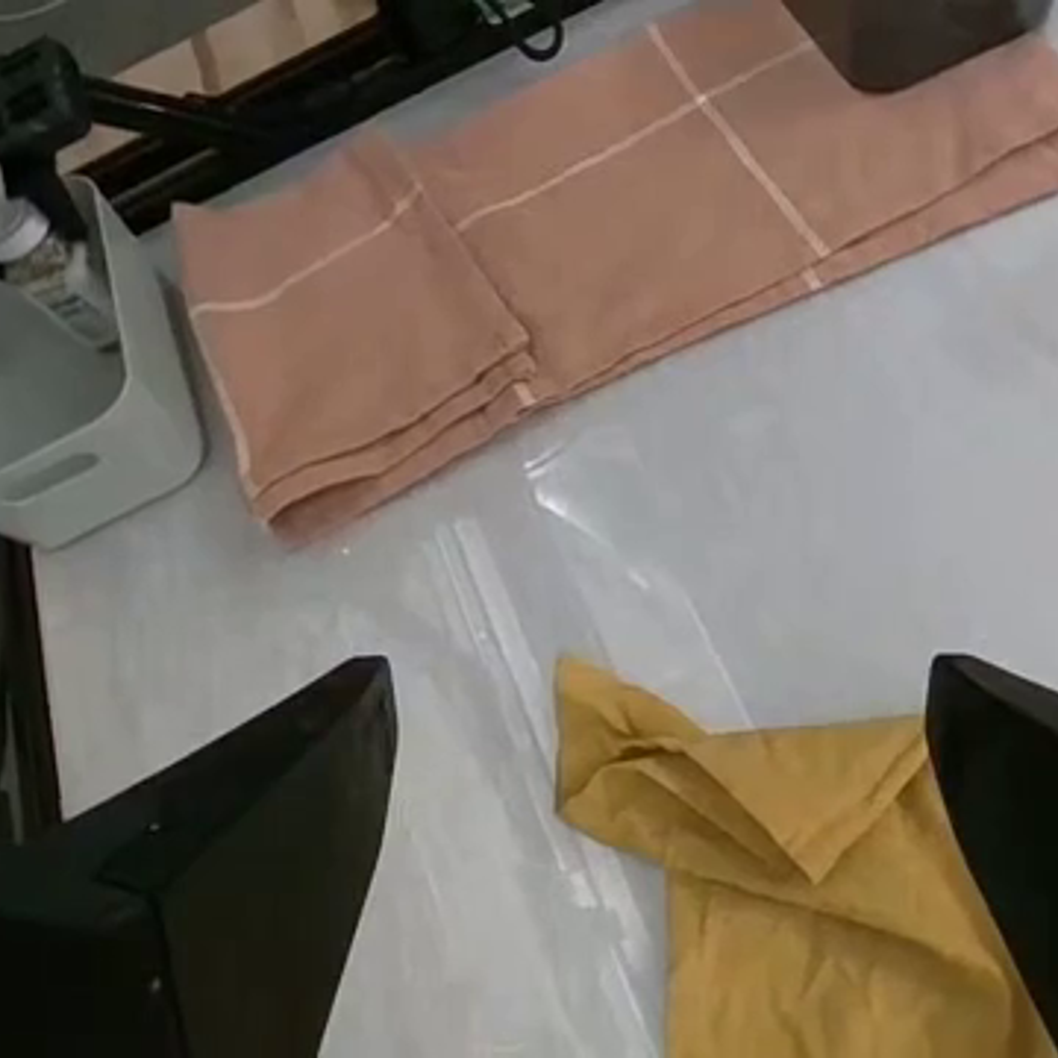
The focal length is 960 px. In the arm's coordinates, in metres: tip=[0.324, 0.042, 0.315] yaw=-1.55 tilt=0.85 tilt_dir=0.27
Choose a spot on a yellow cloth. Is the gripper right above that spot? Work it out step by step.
Yellow cloth: at (836, 941)
Spot straight below the gripper: (814, 912)
Error right in the picture: about 0.007 m
Error up in the picture: about -0.011 m
Picture right, in the arm's axes = (cos(yaw), sin(yaw)) = (cos(-1.55), sin(-1.55)) = (0.021, -1.000)
Picture up, in the arm's axes = (-sin(yaw), cos(yaw)) = (1.000, 0.021)
Move = error right * picture right + error up * picture up = 0.007 * (0.021, -1.000) + (-0.011) * (1.000, 0.021) = (-0.011, -0.007) m
Target = tip + move = (0.324, 0.042) + (-0.011, -0.007) = (0.313, 0.035) m
Distance to move = sqrt((-0.011)^2 + (-0.007)^2) = 0.013 m
Lined up (within 0.02 m)? 0.013 < 0.02, so yes
